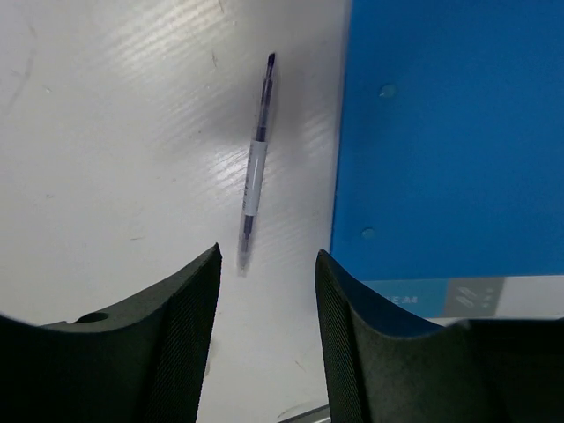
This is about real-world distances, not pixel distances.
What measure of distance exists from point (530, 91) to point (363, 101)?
94 millimetres

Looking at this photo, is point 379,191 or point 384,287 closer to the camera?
point 379,191

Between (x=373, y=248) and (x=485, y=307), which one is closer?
(x=373, y=248)

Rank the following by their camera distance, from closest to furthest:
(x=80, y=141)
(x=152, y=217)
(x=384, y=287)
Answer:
(x=80, y=141)
(x=152, y=217)
(x=384, y=287)

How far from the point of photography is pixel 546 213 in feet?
0.73

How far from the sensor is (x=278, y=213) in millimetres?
226

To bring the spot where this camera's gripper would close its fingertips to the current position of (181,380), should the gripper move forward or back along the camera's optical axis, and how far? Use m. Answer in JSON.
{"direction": "back", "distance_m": 0.055}

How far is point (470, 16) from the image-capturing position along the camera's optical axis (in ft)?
0.56

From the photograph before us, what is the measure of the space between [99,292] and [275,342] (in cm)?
14.4

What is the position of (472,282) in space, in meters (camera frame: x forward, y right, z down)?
(0.249, 0.140, 0.050)

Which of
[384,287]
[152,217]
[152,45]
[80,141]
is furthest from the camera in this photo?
[384,287]

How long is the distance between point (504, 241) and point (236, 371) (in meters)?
0.24

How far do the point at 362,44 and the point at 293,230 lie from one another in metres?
0.12

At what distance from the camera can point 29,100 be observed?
184mm

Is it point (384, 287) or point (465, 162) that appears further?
point (384, 287)

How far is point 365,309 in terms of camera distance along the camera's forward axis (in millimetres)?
83

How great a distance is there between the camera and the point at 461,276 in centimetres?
24.6

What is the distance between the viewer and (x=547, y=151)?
20.4 centimetres

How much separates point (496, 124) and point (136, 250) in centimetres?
23.9

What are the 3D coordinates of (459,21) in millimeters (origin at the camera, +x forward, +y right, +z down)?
(170, 89, -96)

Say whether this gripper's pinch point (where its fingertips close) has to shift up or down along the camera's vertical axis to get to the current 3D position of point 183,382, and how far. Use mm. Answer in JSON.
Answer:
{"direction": "down", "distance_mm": 29}

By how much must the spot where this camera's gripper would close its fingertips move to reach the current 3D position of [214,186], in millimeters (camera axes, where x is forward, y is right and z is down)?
(65, -35, -35)

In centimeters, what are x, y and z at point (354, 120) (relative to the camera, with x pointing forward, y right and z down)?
(18.9, 4.1, -5.1)

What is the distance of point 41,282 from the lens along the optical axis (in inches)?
9.69

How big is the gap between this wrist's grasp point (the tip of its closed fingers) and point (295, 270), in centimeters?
10.6

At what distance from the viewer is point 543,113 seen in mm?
193

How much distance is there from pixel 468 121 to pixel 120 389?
20.6cm
